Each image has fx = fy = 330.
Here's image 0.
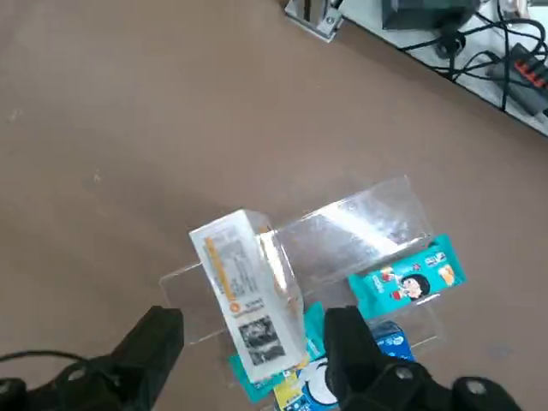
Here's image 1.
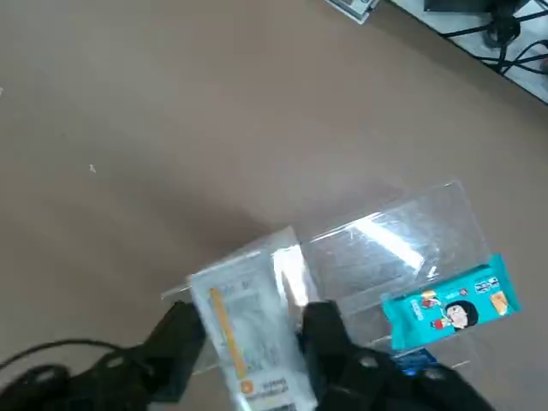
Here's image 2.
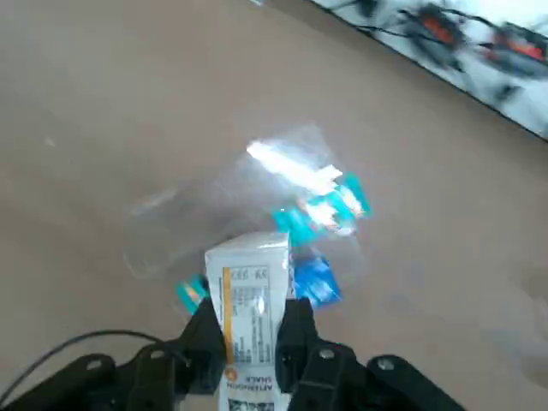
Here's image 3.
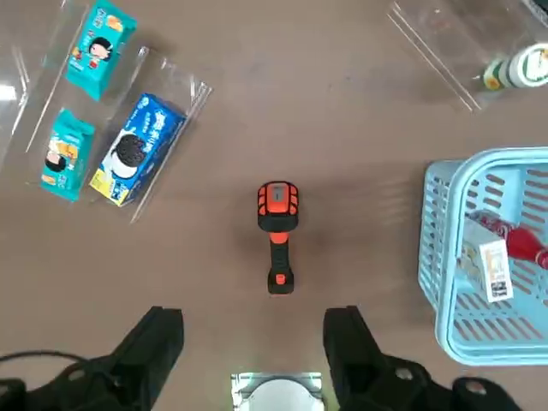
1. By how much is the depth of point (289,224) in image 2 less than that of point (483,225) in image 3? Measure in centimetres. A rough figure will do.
13 centimetres
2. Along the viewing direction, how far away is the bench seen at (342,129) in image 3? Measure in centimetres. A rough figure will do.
58 centimetres
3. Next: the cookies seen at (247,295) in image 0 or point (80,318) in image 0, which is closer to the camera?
the cookies seen at (247,295) in image 0
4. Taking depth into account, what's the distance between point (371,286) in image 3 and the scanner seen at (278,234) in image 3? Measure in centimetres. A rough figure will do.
24 centimetres
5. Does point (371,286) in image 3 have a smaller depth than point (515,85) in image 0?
no
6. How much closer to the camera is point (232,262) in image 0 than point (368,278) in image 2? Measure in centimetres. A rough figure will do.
37 centimetres
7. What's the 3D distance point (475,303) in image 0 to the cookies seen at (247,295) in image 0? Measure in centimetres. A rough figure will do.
43 centimetres
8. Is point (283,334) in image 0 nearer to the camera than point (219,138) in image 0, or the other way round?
point (283,334) in image 0
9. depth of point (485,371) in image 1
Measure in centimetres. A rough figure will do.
43 centimetres
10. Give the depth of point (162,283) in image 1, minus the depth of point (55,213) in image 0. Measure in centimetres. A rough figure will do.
-7 centimetres
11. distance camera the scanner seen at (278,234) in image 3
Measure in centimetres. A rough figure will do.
56 centimetres
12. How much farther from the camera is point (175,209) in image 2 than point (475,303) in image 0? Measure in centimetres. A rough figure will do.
8 centimetres
